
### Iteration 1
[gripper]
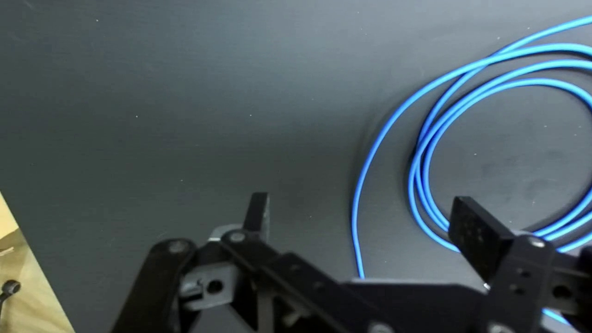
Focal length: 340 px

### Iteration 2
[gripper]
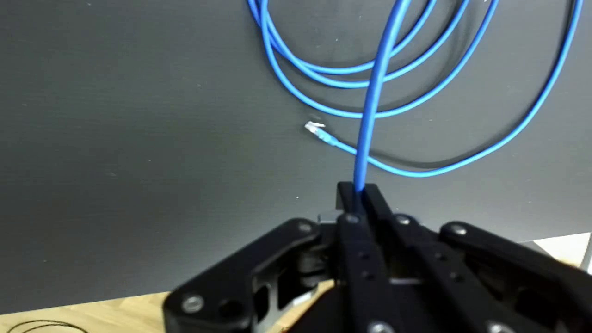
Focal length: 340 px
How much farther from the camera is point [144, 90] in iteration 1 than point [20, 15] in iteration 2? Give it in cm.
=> 8 cm
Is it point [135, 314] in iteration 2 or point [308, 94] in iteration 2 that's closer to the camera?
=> point [308, 94] in iteration 2
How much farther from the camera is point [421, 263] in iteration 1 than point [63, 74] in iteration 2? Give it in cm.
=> 10 cm
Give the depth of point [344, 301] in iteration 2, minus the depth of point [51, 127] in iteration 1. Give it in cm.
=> -30 cm
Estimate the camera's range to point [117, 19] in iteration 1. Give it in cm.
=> 33 cm
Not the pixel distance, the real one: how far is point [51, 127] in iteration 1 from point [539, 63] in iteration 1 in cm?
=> 50 cm
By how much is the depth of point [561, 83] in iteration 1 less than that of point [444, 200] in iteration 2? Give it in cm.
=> 16 cm
